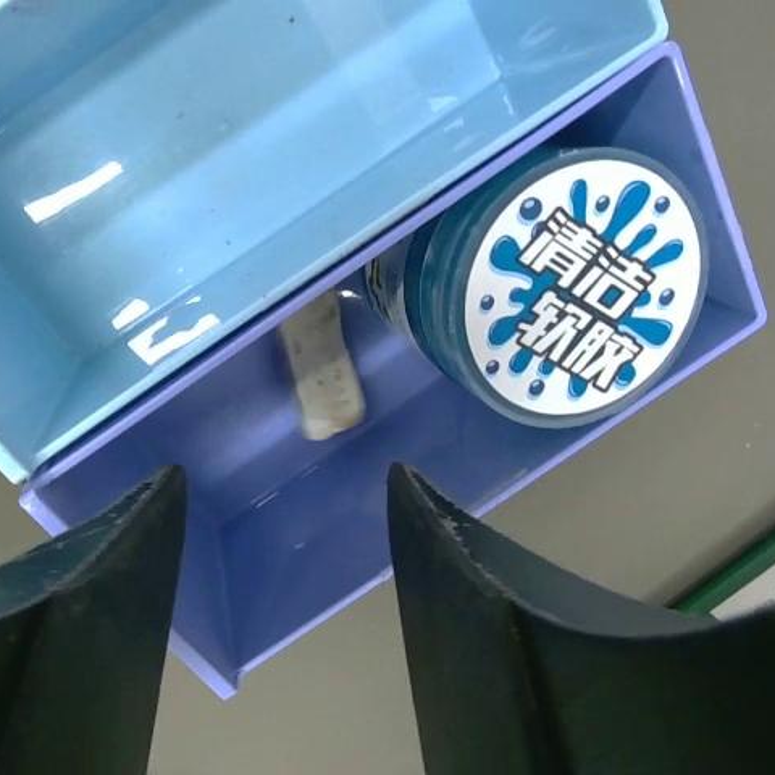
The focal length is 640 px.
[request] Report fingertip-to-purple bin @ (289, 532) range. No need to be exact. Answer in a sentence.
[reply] Measured at the fingertips, my distance to the purple bin is 5 cm.
